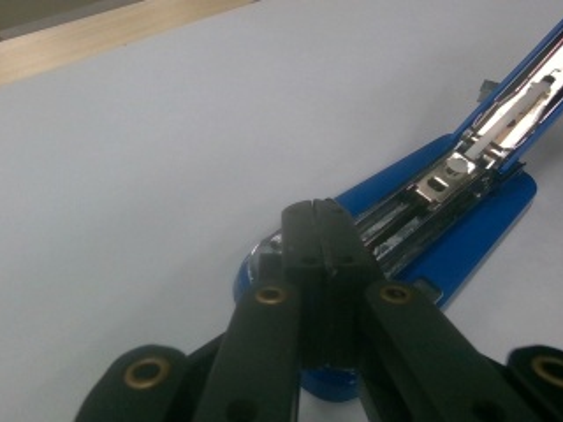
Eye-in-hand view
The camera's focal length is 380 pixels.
Give me the range from the camera to the spot at pixel [74, 354]. Answer in centimeters. Round it.
Answer: 12 cm
If I'm looking through this camera, how far away is the spot at pixel [366, 217]? Answer in centimeters. Round it.
Answer: 12 cm
How far off is the spot at pixel [507, 115] from whoever took this picture? Answer in centimeters. Round it.
Answer: 15 cm
Quick one: depth of the spot at pixel [222, 25]? Answer in centimeters. Round it.
Answer: 27 cm
Estimate how far from the lens the spot at pixel [426, 278] is. Answer in centimeters. Round it.
Answer: 13 cm
